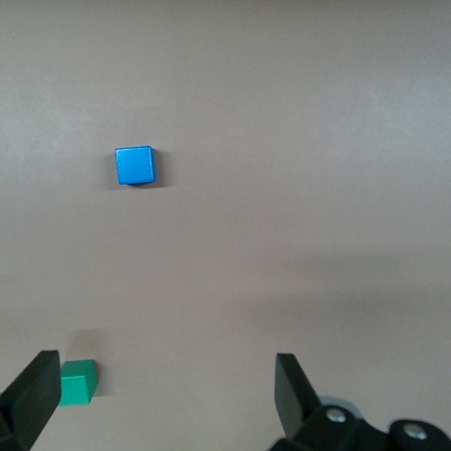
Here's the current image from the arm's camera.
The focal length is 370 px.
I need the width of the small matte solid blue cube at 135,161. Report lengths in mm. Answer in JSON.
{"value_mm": 54}
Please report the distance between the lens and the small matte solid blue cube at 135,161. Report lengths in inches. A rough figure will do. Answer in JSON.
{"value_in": 20}
